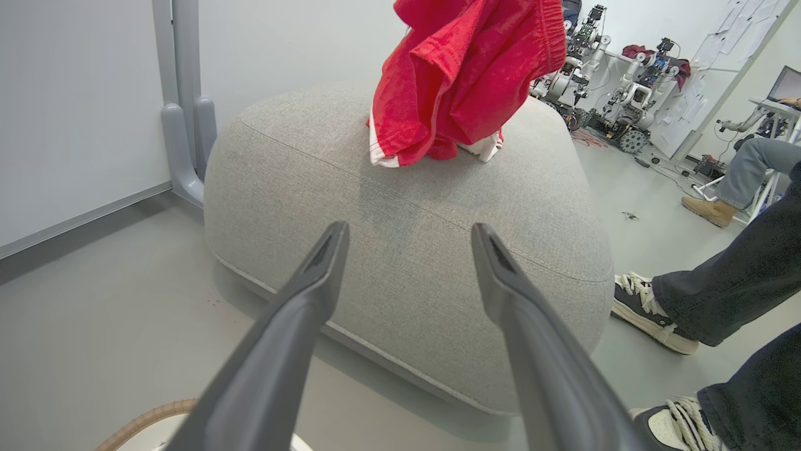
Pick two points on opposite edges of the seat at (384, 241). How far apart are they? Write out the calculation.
Actual span ≈ 52.8 cm
Endpoints: (204, 220), (611, 269)
Span in the image = √((611 - 204)² + (269 - 220)²) = 410 px
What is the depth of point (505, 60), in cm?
24.7
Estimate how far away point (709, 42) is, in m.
2.788
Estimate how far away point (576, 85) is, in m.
2.709
